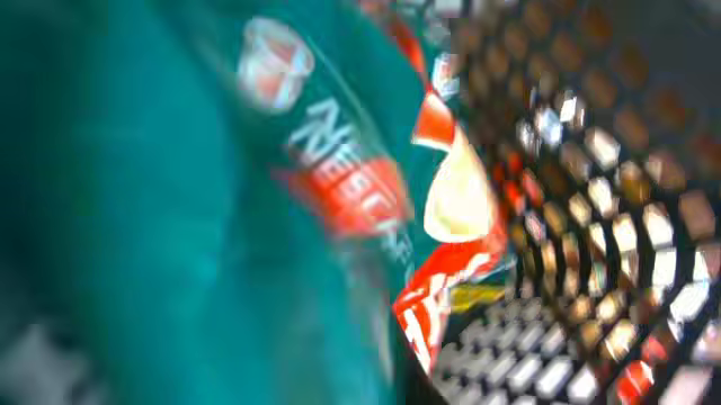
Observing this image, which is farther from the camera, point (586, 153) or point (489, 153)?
point (489, 153)

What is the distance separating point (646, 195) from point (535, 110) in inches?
3.96

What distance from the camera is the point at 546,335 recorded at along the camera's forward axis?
25.2 cm

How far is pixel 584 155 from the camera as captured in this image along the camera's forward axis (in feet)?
0.925

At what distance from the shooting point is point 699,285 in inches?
8.22

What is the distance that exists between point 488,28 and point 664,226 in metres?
0.195

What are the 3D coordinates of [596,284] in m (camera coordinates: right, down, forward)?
(0.178, 0.061, 0.275)

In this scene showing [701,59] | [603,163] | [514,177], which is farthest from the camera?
[514,177]

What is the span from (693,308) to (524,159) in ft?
0.537

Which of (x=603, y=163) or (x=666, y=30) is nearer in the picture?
(x=666, y=30)

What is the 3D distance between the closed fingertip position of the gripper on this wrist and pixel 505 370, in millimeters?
187

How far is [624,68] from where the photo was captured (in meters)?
0.238

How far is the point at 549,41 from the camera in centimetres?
26.7

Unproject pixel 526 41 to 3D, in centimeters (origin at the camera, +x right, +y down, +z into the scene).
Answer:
(12.7, -12.5, 27.9)

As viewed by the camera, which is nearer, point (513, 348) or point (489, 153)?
point (513, 348)

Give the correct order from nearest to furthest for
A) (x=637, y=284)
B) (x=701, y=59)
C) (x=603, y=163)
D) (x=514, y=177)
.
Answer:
1. (x=701, y=59)
2. (x=637, y=284)
3. (x=603, y=163)
4. (x=514, y=177)

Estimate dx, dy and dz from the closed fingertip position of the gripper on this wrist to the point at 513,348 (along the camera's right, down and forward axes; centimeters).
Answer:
(11.0, 7.0, 16.5)

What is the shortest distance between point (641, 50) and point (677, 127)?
5.4 cm

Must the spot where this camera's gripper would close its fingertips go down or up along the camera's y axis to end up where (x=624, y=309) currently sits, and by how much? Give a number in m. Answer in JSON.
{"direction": "down", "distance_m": 0.034}

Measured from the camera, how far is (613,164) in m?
0.267

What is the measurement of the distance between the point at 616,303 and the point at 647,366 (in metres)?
0.074

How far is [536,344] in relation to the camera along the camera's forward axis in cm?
24.8

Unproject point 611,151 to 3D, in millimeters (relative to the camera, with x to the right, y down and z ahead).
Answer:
(182, -38, 265)

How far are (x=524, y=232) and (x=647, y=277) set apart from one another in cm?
11.6

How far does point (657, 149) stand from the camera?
24.0 centimetres

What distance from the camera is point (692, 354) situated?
16.9 centimetres
